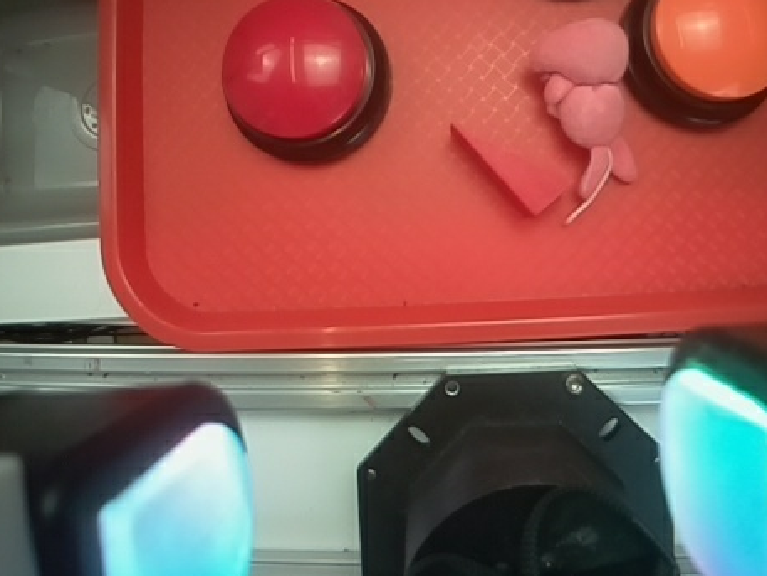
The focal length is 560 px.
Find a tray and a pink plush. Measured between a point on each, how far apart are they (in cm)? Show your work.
Tray: pixel (155, 262), depth ~ 29.2 cm
Pink plush: pixel (586, 98), depth ~ 27.1 cm
Offset in the image plane ~ 24.1 cm
Depth offset = 29.2 - 27.1 = 2.1 cm
Distance = sqrt(offset in the image plane**2 + depth offset**2) = sqrt(24.1**2 + 2.1**2) = 24.2 cm
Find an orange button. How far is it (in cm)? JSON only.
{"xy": [720, 31], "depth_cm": 26.2}
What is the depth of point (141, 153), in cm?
29.5
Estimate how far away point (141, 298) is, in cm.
28.1
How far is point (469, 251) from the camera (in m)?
0.30
